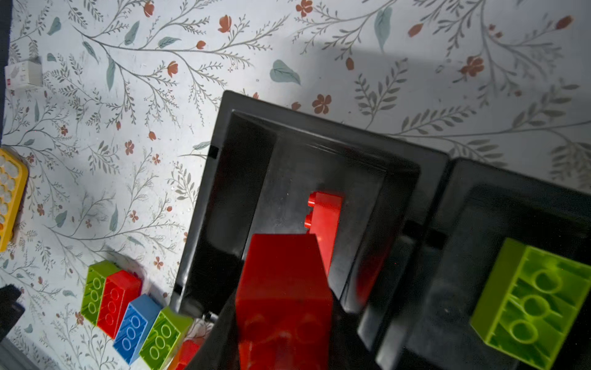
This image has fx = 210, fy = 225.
Question: please estimate depth for the surface at (263, 177)
(Unit: centimetres) Digits only.
Answer: 18.9

Question: please estimate depth for the chunky red studded plastic brick @ (285, 281)
(Unit: centimetres) Digits only.
Answer: 7.5

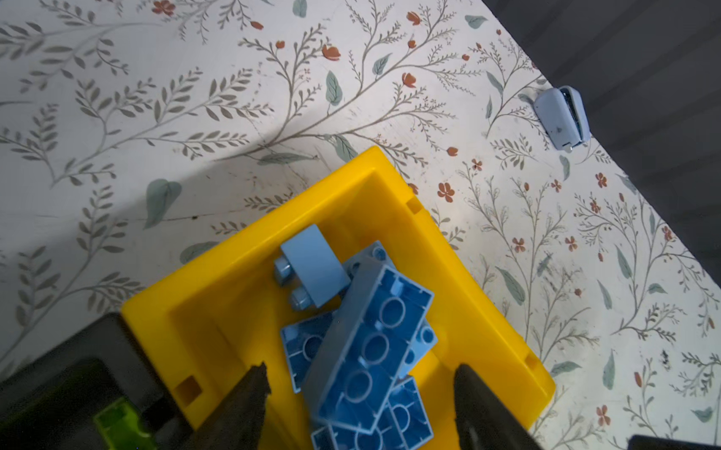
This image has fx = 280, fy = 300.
Question: please estimate depth for the yellow bin @ (480, 317)
(Unit: centimetres) Digits only.
Answer: 13.2

Question: please estimate depth for the surface at (573, 249)
(Unit: centimetres) Digits only.
Answer: 26.9

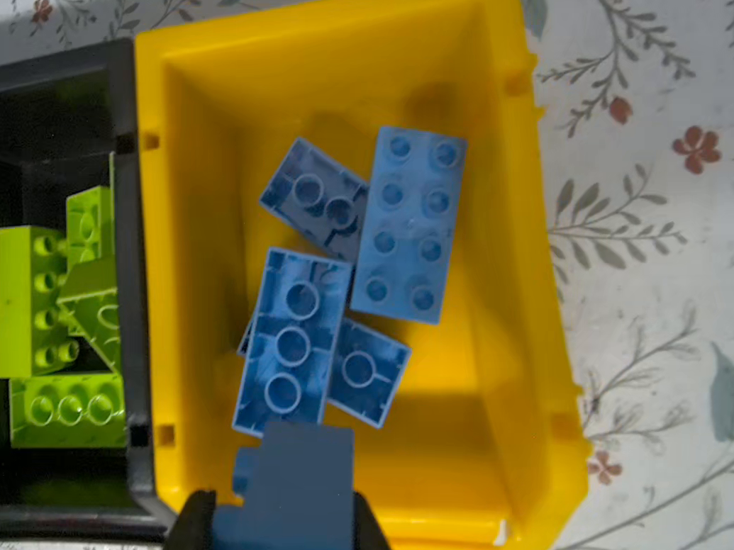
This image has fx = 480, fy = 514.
Question: please estimate depth for the yellow bin @ (501, 274)
(Unit: centimetres) Digits only.
Answer: 15.8

Question: please estimate depth for the surface at (412, 114)
(Unit: centimetres) Digits only.
Answer: 21.6

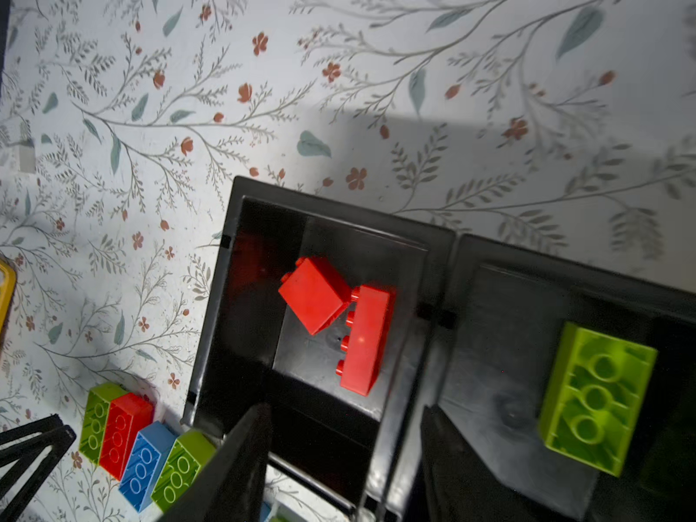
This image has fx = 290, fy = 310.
Question: please estimate depth for the black bin @ (238, 271)
(Unit: centimetres) Digits only.
Answer: 17.2

Question: please estimate depth for the green lego @ (594, 398)
(Unit: centimetres) Digits only.
Answer: 15.5

